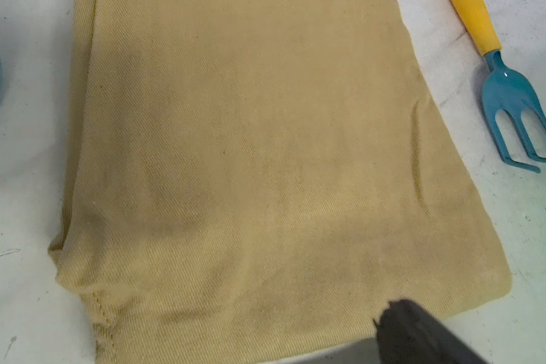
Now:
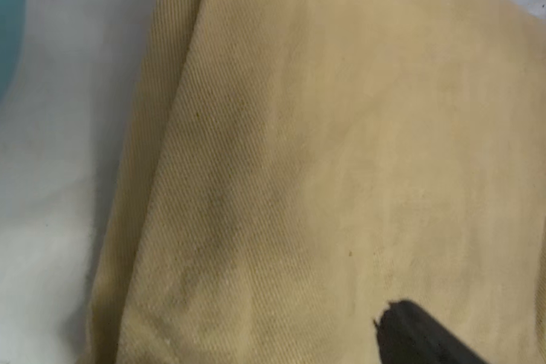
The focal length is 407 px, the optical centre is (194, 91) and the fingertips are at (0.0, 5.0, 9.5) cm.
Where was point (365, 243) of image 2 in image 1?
[238, 146]
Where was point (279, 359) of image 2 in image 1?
[169, 209]
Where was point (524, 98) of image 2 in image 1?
[372, 34]
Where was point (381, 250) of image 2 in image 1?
[254, 150]
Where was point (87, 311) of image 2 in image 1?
[59, 214]
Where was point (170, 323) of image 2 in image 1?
[98, 195]
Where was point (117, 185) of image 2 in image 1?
[68, 143]
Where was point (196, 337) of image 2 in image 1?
[114, 200]
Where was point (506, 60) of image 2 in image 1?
[348, 12]
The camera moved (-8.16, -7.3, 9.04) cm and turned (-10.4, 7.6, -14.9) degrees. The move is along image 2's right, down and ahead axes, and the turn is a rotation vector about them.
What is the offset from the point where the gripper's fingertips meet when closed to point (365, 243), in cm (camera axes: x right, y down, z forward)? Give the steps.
Same point in image 1: (238, 146)
Lens distortion: small
Without the rotation = (238, 146) rotated by (10.4, -7.6, 14.9) degrees = (178, 75)
Disparity in x = 178 − 365 = -187 px
Pixels from centre = 178 − 194 = -16 px
Depth = (focal length × move right − pixels from centre × move ahead) ÷ disparity = (407 × (-8.16) − (-16) × 9.04) ÷ (-187) = (-3321.12 − (-144.64)) ÷ (-187) = -3176.48 ÷ (-187) = 17.0 cm
Right of the camera ≈ 7.2 cm
Down from the camera ≈ 6.0 cm
From the fingertips = (right, down, depth) − fingertips = (7.2, 6.0, 17.0) − (0.0, 5.0, 9.5) = (7.2, 1.0, 7.5) cm
Between the fingers? no
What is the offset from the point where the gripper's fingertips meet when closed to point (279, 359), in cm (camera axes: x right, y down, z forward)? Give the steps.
Same point in image 1: (169, 209)
Lens distortion: small
Without the rotation = (169, 209) rotated by (10.4, -7.6, 14.9) degrees = (96, 117)
Disparity in y = 117 − 359 = -242 px
Pixels from centre = 117 − 91 = 26 px
Depth = (focal length × move down − pixels from centre × move ahead) ÷ disparity = (407 × (-7.3) − 26 × 9.04) ÷ (-242) = (-2971.1 − 235.04) ÷ (-242) = -3206.14 ÷ (-242) = 13.2 cm
Right of the camera ≈ 2.8 cm
Down from the camera ≈ 8.2 cm
From the fingertips = (right, down, depth) − fingertips = (2.8, 8.2, 13.2) − (0.0, 5.0, 9.5) = (2.8, 3.2, 3.7) cm
Between the fingers? no
